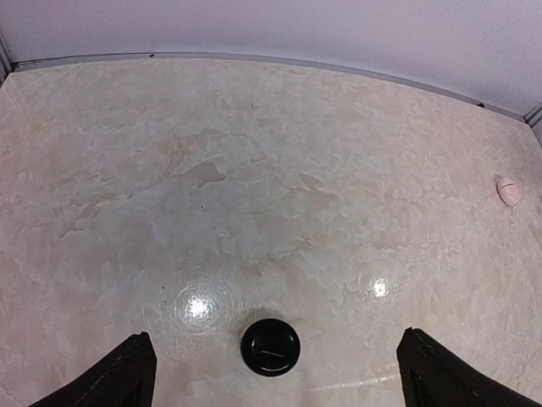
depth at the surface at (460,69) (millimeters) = 467
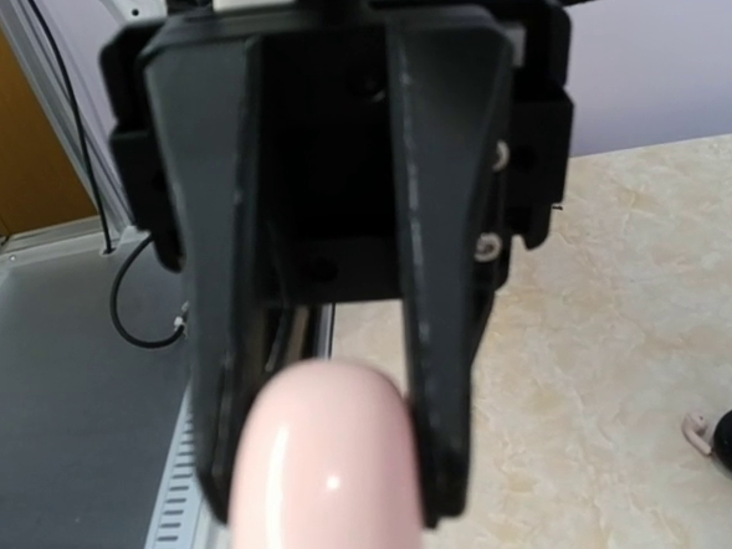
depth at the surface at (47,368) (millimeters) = 612
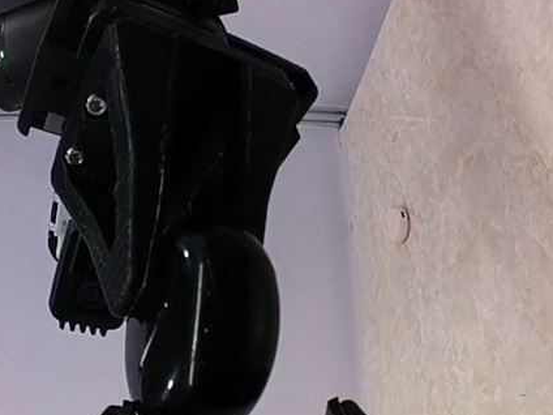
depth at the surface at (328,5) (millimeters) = 720
